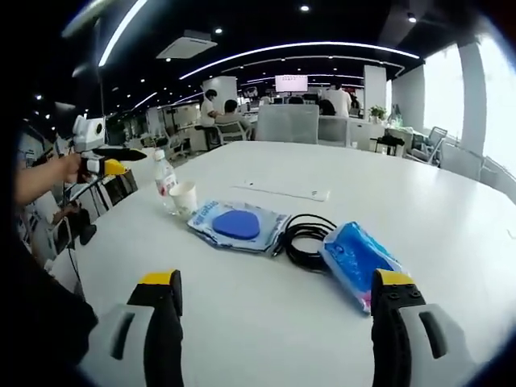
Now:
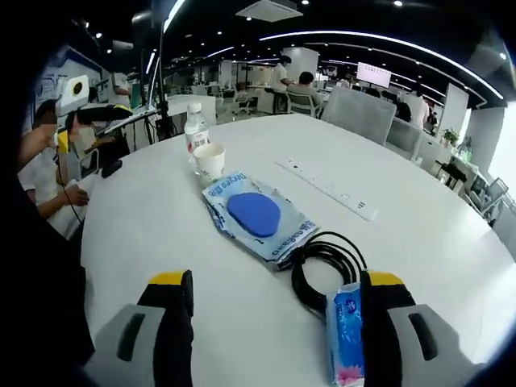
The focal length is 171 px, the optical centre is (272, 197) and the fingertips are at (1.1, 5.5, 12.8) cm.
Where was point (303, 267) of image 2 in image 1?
[292, 244]
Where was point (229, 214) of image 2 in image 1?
[217, 233]
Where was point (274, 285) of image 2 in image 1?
[275, 266]
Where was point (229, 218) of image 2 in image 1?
[218, 236]
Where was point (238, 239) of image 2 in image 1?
[234, 246]
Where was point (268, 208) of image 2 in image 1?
[247, 217]
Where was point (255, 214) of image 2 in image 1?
[238, 225]
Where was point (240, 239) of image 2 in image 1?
[236, 245]
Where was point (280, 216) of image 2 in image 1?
[258, 219]
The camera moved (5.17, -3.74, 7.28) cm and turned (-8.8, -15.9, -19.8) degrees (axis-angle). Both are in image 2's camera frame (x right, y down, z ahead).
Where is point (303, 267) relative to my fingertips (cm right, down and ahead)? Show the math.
Same point in image 1: (292, 244)
Lens distortion: small
Corrected for the turn = (292, 244) rotated by (8.8, 15.9, 19.8) degrees = (327, 231)
Parallax in y = 231 - 267 = -36 px
Pixels from centre = 231 - 197 = 34 px
Depth = (focal length * move down - pixels from centre * move ahead) / parallax = (171 * (-3.74) - 34 * 7.28) / (-36) = (-639.54 - 247.52) / (-36) = -887.06 / (-36) = 24.6 cm
Right of the camera: about 4.8 cm
Down from the camera: about 10.9 cm
From the fingertips = (right, down, depth) - fingertips = (4.8, 10.9, 24.6) - (1.1, 5.5, 12.8) = (3.7, 5.4, 11.8) cm
Between the fingers? no
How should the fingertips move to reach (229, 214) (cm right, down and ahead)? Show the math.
Same point in image 1: (217, 233)
Lens distortion: too large to triangulate
Depth: about 30.6 cm
Right of the camera: about -7.9 cm
Down from the camera: about 3.3 cm
From the fingertips = (right, down, depth) - fingertips = (-7.9, 3.3, 30.6) - (1.1, 5.5, 12.8) = (-9.0, -2.2, 17.8) cm
Between the fingers? no
